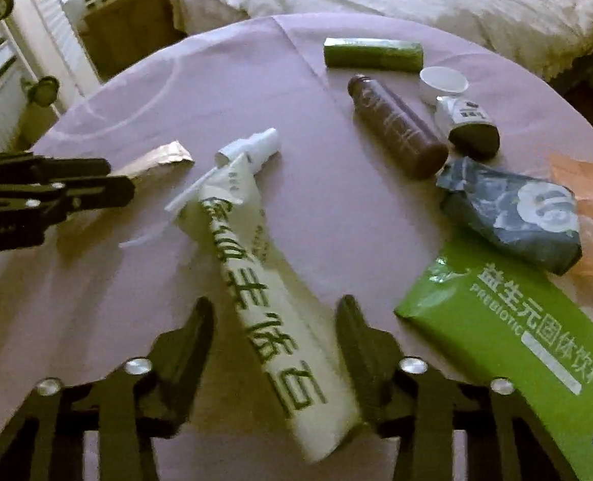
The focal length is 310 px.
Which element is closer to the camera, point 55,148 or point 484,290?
point 484,290

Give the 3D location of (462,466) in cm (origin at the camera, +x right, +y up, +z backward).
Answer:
(6.7, -8.8, -8.6)

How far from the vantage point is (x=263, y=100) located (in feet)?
0.694

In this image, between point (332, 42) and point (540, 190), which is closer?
point (540, 190)

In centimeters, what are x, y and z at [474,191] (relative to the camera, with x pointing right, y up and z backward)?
(8.4, 2.2, -13.1)

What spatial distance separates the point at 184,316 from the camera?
0.134 m

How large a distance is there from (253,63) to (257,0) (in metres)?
0.546

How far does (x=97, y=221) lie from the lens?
0.170m

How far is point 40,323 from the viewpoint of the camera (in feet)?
0.438

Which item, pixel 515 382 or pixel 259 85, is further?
pixel 259 85

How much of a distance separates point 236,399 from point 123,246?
4.12 inches

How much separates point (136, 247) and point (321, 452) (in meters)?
0.137

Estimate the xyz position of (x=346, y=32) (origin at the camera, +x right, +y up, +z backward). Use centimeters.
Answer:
(5.3, 20.1, -25.6)

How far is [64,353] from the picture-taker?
123 mm

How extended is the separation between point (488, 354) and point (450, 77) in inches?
7.26

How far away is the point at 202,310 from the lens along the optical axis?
0.341 feet

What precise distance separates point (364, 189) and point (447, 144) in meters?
0.064

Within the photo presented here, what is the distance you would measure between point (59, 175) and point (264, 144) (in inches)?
5.58

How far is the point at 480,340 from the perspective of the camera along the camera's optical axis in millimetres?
106

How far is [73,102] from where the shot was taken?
0.780 metres

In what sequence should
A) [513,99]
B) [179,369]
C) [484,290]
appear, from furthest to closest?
1. [513,99]
2. [484,290]
3. [179,369]

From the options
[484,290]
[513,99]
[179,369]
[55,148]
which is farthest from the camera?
[55,148]

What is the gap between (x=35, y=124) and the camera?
465mm
